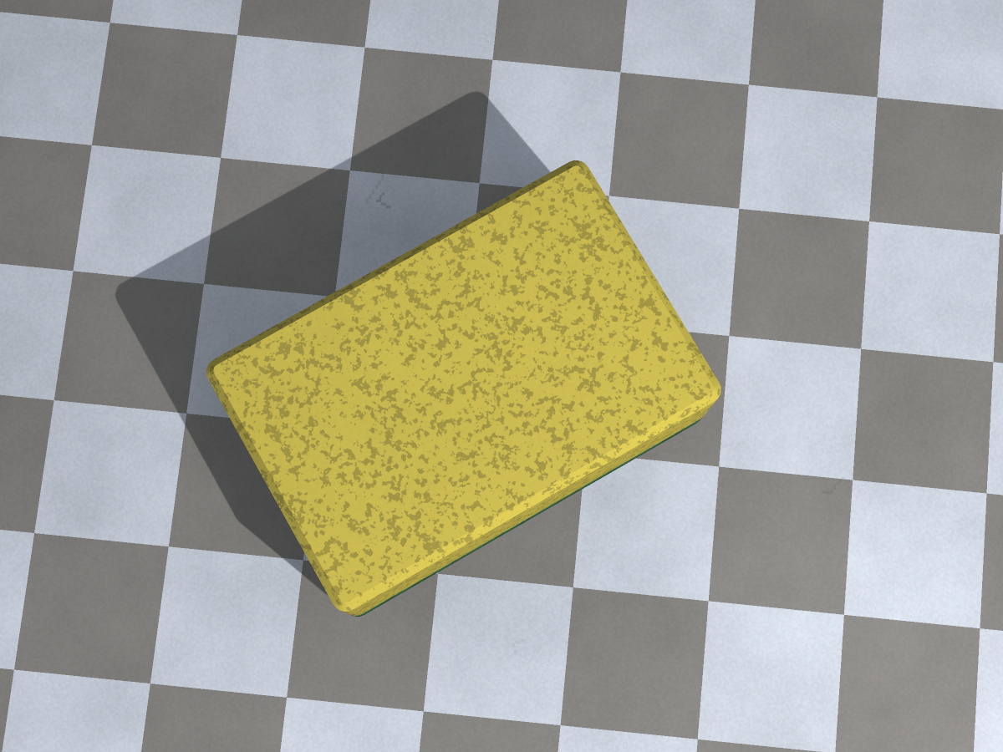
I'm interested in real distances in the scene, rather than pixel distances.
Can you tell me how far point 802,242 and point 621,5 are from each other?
0.264ft

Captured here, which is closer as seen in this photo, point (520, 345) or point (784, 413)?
point (520, 345)

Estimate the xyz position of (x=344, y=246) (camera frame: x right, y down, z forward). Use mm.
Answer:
(-41, -34, 442)

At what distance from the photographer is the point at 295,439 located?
39.5cm

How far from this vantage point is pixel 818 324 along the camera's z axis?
0.44 metres

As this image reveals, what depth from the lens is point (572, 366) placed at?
398 mm

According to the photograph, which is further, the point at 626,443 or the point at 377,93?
the point at 377,93

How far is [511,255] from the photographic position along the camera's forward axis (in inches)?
15.86

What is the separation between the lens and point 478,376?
398 mm

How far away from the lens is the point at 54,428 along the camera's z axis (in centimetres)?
43.3

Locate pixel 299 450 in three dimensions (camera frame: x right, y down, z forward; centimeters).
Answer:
(-4.7, 1.7, 39.4)

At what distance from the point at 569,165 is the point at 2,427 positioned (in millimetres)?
160

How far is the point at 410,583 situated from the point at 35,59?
0.17 meters

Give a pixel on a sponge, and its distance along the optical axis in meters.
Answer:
(464, 388), 0.397 meters

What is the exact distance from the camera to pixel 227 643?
42.4cm

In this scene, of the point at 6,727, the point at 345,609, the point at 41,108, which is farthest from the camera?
the point at 41,108

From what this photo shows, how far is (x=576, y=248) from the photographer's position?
0.40 m

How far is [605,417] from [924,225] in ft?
0.36
